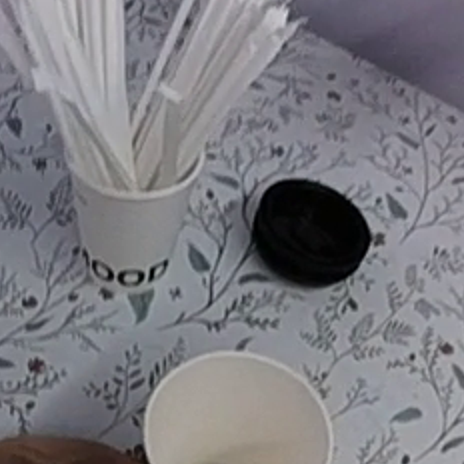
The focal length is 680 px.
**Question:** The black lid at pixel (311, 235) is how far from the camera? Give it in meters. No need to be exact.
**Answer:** It's 0.52 m away.

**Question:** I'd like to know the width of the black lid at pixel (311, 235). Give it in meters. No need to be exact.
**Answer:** Around 0.09 m across.

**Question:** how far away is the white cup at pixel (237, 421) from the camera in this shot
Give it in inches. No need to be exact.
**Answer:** That's 15 in.

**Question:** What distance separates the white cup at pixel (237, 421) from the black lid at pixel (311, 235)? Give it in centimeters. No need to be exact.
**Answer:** It comes to 20 cm.

